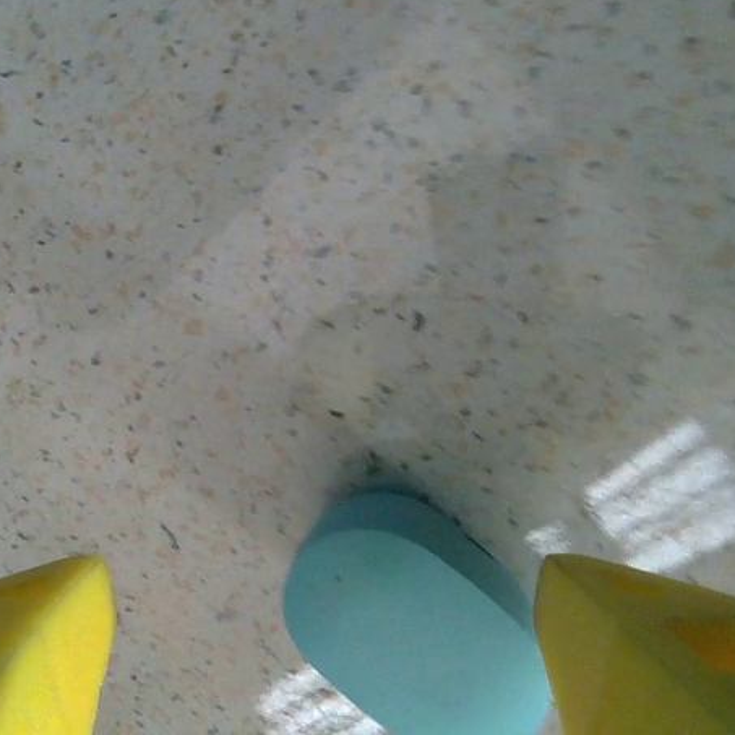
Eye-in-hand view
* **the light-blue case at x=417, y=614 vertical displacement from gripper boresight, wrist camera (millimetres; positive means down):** +28
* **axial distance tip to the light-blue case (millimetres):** 20
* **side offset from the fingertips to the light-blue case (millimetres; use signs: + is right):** +19
